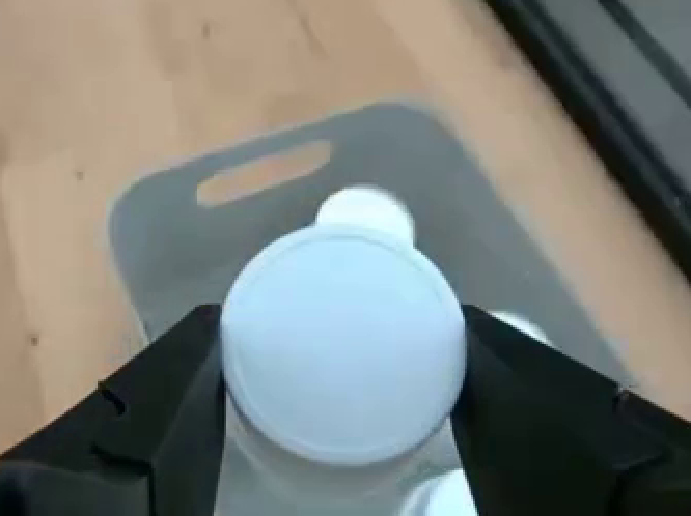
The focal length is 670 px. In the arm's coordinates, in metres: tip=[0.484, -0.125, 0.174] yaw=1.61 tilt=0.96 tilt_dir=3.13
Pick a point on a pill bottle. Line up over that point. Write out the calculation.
Pill bottle: at (341, 349)
Going straight down, the gripper lands at: (332, 329)
Gap right in the picture ≈ -0.001 m
Gap up in the picture ≈ -0.009 m
Picture right, in the arm's axes = (cos(yaw), sin(yaw)) = (cos(1.61), sin(1.61)) = (-0.039, 0.999)
Picture up, in the arm's axes = (-sin(yaw), cos(yaw)) = (-0.999, -0.039)
Move = gap right × picture right + gap up × picture up = -0.001 × (-0.039, 0.999) + (-0.009) × (-0.999, -0.039) = (0.009, -0.001) m
Goal = tip + move = (0.484, -0.125) + (0.009, -0.001) = (0.493, -0.126) m
Distance to move = √(0.009² + (-0.001)²) = 0.009 m
Lined up to begin with (within 0.02 m)? 0.009 < 0.02, so yes
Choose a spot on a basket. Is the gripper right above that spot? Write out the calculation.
Basket: at (220, 214)
Going straight down, the gripper lands at: (332, 329)
Gap right in the picture ≈ -0.021 m
Gap up in the picture ≈ 0.103 m
Picture right, in the arm's axes = (cos(yaw), sin(yaw)) = (cos(1.61), sin(1.61)) = (-0.039, 0.999)
Picture up, in the arm's axes = (-sin(yaw), cos(yaw)) = (-0.999, -0.039)
Move = gap right × picture right + gap up × picture up = -0.021 × (-0.039, 0.999) + 0.103 × (-0.999, -0.039) = (-0.102, -0.025) m
Goal = tip + move = (0.484, -0.125) + (-0.102, -0.025) = (0.382, -0.150) m
Distance to move = √((-0.102)² + (-0.025)²) = 0.105 m
Lined up (within 0.02 m)? 0.105 ≥ 0.02, so no
